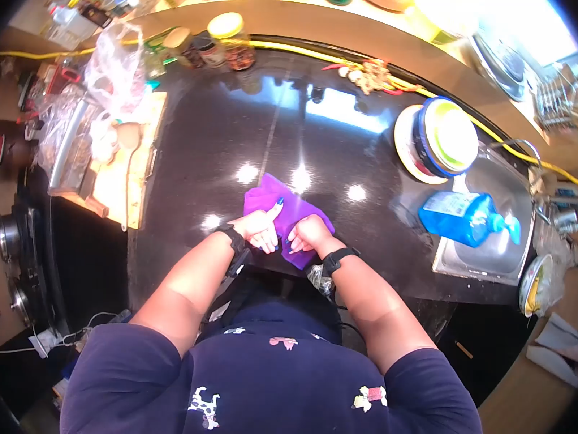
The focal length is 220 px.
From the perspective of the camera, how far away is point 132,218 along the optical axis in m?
0.518

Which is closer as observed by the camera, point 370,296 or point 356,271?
point 370,296

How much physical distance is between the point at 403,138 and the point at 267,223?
1.244 feet

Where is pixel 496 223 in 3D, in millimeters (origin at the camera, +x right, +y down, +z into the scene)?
(375, 9, 269)

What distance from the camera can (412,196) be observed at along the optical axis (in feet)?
1.677

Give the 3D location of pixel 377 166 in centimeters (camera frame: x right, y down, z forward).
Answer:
(22.2, -12.6, 51.9)

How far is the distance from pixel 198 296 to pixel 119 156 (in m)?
0.505

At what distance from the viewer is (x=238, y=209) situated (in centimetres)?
53.8

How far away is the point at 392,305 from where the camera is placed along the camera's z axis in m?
0.294

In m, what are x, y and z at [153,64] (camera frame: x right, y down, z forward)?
(-0.392, -0.446, 0.442)

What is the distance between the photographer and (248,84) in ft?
1.914

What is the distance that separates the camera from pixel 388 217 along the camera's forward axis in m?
0.518

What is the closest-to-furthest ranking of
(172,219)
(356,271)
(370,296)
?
(370,296)
(356,271)
(172,219)

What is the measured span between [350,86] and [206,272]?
54.0 centimetres

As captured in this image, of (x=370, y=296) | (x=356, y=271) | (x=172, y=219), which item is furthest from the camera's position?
(x=172, y=219)

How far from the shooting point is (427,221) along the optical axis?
481 mm

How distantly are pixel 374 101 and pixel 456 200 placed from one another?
0.328m

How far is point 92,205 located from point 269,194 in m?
0.565

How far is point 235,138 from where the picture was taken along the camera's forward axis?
51.7 centimetres

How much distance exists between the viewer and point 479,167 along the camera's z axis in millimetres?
618

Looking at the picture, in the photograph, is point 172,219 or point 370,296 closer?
point 370,296

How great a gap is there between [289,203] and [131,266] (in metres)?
1.490
